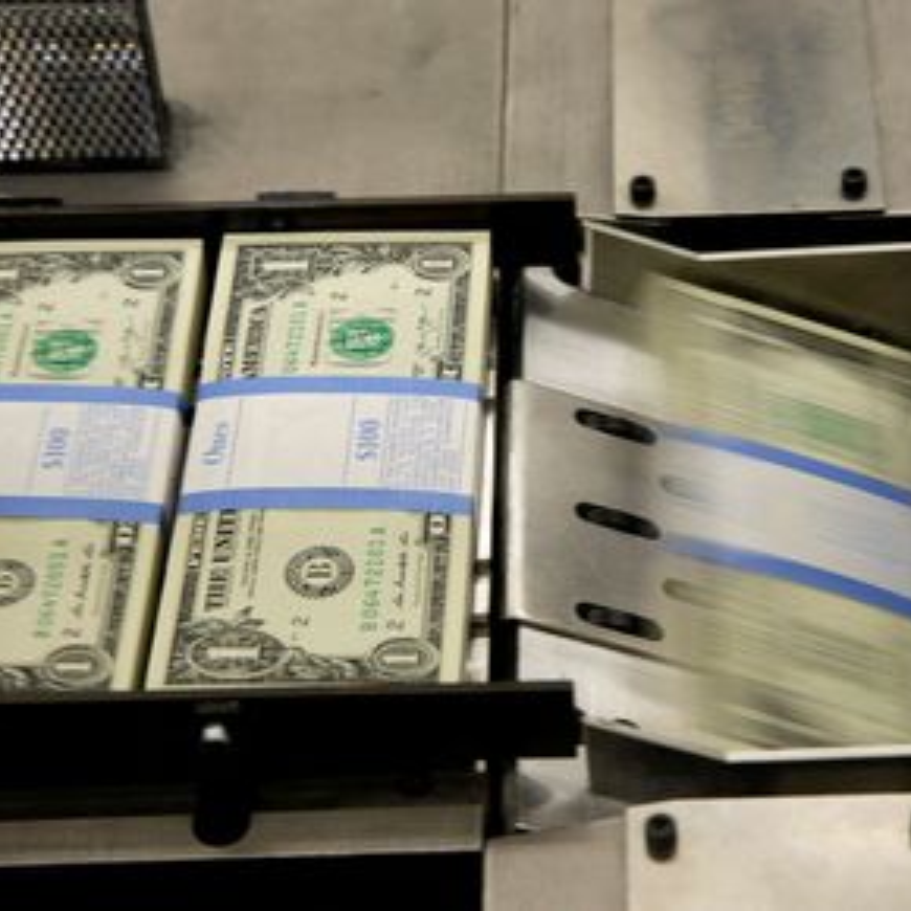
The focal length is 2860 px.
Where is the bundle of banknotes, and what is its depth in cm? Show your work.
Location: (331, 466)
Endpoints: (281, 683), (381, 237)
Size in the image = sqrt((381 - 281)^2 + (683 - 237)^2) = 457 px
Actual size ≈ 11.2 cm
Depth = focal length * actual size / size in the image = 2860 * 11.2 / 457 = 70.1 cm
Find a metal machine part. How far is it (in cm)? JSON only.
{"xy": [808, 278], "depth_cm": 76.8}
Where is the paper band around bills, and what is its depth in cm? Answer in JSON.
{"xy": [29, 453], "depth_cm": 71.0}
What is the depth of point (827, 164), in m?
0.782
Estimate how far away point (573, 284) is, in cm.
77.5
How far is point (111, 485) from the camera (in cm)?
70.5
